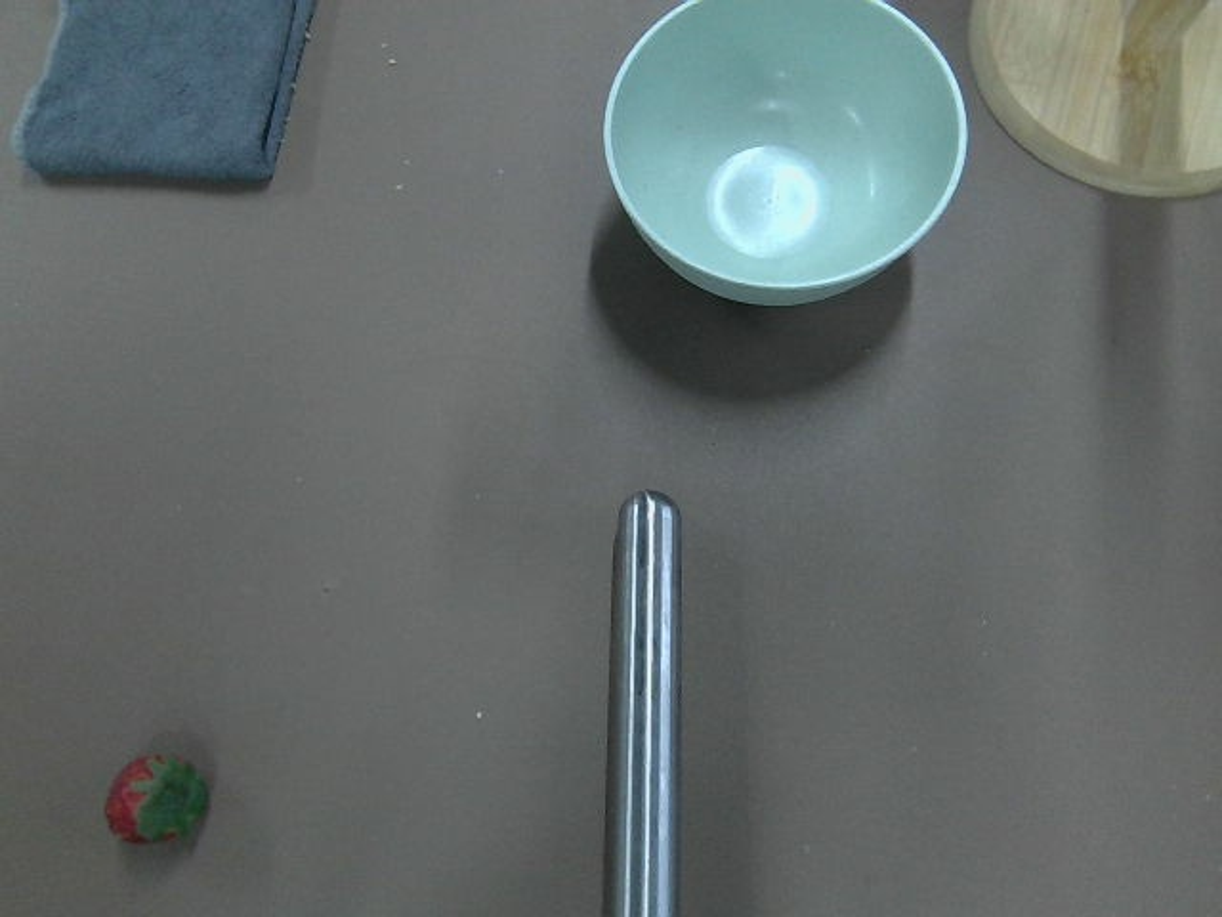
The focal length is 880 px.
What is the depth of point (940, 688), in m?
0.327
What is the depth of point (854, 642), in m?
0.334
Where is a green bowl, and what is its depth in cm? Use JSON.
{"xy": [787, 134], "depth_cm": 38.0}
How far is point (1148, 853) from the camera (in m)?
0.308
